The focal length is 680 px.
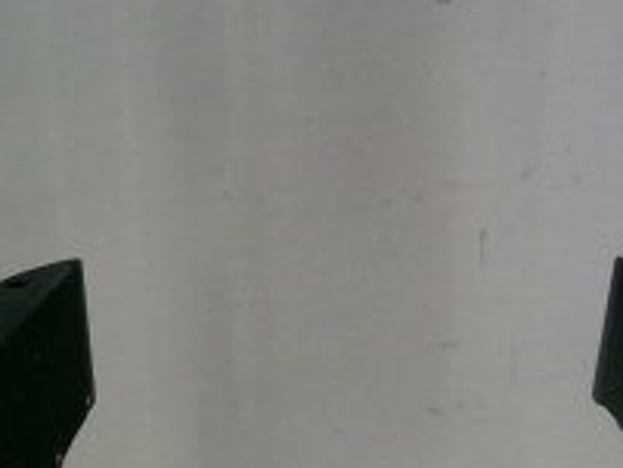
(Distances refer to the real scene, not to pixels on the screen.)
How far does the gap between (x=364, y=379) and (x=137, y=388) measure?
84 millimetres

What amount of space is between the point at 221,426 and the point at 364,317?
0.066m

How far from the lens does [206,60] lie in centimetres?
22.0

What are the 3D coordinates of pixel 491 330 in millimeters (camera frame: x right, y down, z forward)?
(70, 38, 265)

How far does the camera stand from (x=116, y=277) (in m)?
0.225

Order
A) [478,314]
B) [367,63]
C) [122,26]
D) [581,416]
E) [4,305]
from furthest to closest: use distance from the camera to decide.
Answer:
[581,416]
[478,314]
[367,63]
[122,26]
[4,305]

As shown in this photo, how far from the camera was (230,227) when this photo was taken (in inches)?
9.13

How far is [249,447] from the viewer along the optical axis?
24.8cm

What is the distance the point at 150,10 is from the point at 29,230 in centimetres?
8.1

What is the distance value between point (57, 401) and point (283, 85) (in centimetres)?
15.9

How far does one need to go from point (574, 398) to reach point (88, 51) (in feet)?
0.754

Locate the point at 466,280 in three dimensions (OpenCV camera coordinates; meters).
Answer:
(0.059, 0.018, 0.258)

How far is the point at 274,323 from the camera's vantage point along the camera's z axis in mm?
242

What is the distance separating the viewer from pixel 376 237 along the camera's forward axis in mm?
246

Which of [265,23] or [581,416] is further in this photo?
[581,416]

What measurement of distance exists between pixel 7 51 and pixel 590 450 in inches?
10.72

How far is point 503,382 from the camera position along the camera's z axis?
0.271 meters

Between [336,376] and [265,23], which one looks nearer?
[265,23]

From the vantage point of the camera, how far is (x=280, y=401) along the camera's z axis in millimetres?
248

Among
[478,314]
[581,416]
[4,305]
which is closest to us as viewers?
[4,305]

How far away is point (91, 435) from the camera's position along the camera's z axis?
233 millimetres

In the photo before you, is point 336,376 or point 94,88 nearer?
point 94,88

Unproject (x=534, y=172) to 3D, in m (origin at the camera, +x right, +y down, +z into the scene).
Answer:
(0.083, -0.023, 0.257)
